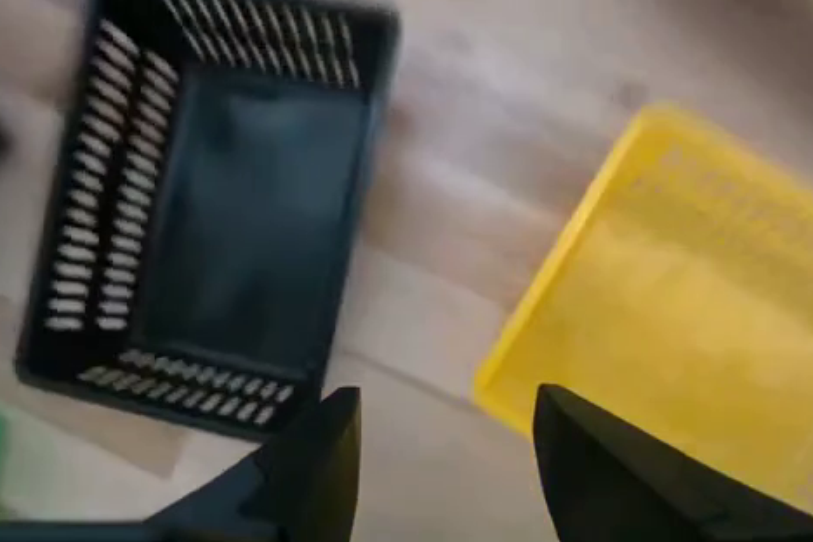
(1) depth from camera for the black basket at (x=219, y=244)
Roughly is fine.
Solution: 10 inches
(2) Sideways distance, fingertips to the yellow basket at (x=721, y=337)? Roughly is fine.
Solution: right: 5 inches
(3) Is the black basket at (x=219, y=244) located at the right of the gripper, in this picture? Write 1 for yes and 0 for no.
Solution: 0
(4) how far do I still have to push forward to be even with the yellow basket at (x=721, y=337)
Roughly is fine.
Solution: 5 inches
